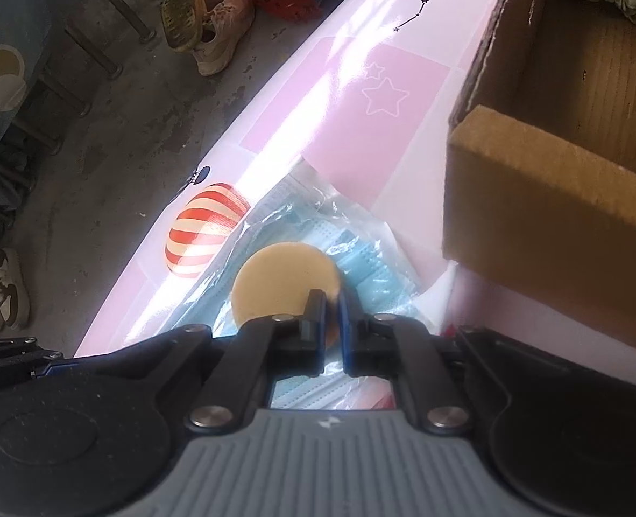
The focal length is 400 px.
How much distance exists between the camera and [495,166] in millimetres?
74

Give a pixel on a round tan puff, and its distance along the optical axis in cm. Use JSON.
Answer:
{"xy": [281, 284], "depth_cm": 14.6}

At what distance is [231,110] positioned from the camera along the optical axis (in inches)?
34.11

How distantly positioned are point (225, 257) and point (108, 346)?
0.118 m

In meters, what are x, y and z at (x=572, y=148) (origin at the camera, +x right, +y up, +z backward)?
(0.051, 0.020, -0.067)

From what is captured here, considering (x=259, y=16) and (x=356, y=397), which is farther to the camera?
(x=259, y=16)

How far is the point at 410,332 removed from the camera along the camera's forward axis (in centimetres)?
9.3

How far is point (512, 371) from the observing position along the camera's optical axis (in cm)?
7.2

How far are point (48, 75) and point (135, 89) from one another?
0.279 m

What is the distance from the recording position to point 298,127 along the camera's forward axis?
0.227 metres

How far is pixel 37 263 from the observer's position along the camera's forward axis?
38.20 inches

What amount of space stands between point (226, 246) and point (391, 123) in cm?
11.1

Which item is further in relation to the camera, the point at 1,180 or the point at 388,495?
the point at 1,180

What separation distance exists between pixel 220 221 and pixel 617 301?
199 mm

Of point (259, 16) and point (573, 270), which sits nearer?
point (573, 270)

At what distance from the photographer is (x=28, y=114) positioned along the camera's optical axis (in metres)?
0.931

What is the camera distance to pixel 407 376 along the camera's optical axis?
0.244 ft

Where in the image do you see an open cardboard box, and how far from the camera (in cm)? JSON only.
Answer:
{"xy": [593, 197], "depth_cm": 6.4}

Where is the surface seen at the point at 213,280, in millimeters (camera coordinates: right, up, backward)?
(-54, -12, -204)
